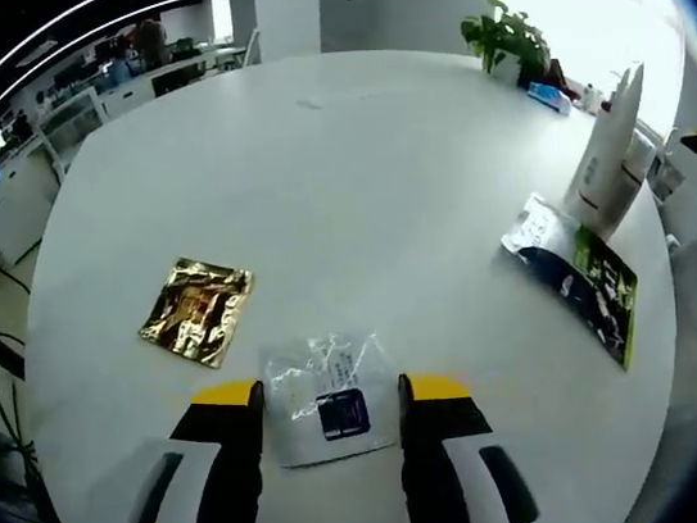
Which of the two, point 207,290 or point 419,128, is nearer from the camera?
point 207,290

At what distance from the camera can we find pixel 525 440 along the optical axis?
9.6cm

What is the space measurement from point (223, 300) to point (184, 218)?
98 millimetres

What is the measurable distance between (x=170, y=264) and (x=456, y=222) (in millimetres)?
214

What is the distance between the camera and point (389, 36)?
2.097 meters

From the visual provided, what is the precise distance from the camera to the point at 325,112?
0.344m

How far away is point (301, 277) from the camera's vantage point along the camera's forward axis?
0.162m

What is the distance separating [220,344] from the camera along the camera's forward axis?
13.1 cm

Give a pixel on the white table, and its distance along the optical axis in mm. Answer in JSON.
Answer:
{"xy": [338, 164], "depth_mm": 246}

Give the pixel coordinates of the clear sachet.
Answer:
(326, 398)

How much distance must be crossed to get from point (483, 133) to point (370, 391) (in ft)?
1.192

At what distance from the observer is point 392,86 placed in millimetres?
458

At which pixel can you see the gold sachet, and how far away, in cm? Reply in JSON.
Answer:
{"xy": [197, 310], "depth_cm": 14.2}

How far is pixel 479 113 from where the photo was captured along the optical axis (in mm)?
387

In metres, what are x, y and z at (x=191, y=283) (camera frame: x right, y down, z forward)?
(-0.100, 0.015, 0.154)

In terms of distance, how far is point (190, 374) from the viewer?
11.8 cm

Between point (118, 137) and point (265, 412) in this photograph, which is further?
point (118, 137)

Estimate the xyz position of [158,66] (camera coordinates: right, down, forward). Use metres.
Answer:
(-2.063, -2.170, 1.854)

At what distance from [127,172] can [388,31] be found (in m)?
2.987

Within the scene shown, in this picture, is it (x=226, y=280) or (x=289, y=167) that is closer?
(x=226, y=280)
